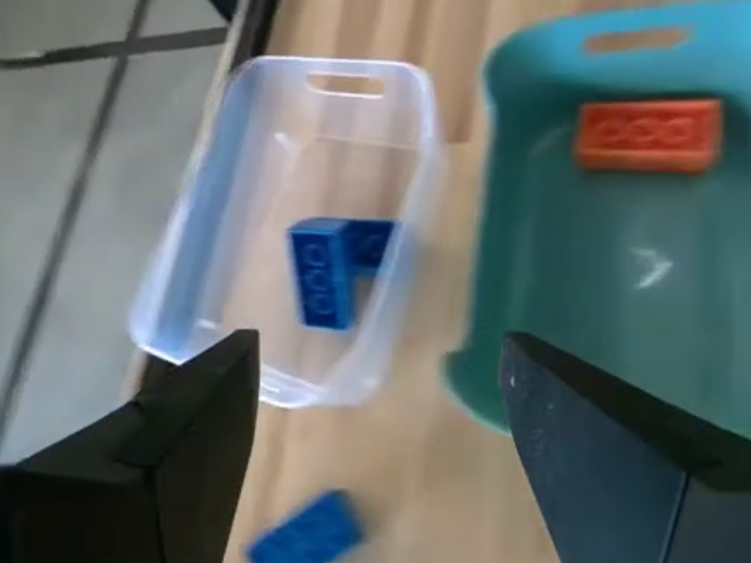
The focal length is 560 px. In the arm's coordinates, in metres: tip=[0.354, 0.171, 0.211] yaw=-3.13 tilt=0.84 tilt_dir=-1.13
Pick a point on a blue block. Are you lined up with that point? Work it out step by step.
Blue block: at (307, 525)
Going straight down, the gripper lands at: (538, 444)
Offset right in the image ~ -0.126 m
Offset up in the image ~ -0.040 m
Image right, in the arm's axes = (cos(yaw), sin(yaw)) = (cos(-3.13), sin(-3.13)) = (-1.000, -0.012)
Image up, in the arm's axes = (-sin(yaw), cos(yaw)) = (0.012, -1.000)
Move = offset right * image right + offset up * image up = -0.126 * (-1.000, -0.012) + (-0.040) * (0.012, -1.000) = (0.126, 0.042) m
Target = tip + move = (0.354, 0.171) + (0.126, 0.042) = (0.480, 0.213) m
Length of the move = sqrt(0.126**2 + 0.042**2) = 0.133 m
Lined up (within 0.02 m)? 0.133 >= 0.02, so no
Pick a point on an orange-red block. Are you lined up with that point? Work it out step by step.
Orange-red block: at (647, 132)
Going straight down, the gripper lands at: (538, 444)
Offset right in the image ~ 0.081 m
Offset up in the image ~ 0.155 m
Image right, in the arm's axes = (cos(yaw), sin(yaw)) = (cos(-3.13), sin(-3.13)) = (-1.000, -0.012)
Image up, in the arm's axes = (-sin(yaw), cos(yaw)) = (0.012, -1.000)
Move = offset right * image right + offset up * image up = 0.081 * (-1.000, -0.012) + 0.155 * (0.012, -1.000) = (-0.079, -0.156) m
Target = tip + move = (0.354, 0.171) + (-0.079, -0.156) = (0.275, 0.015) m
Length of the move = sqrt((-0.079)**2 + (-0.156)**2) = 0.175 m
Lined up (within 0.02 m)? 0.175 >= 0.02, so no
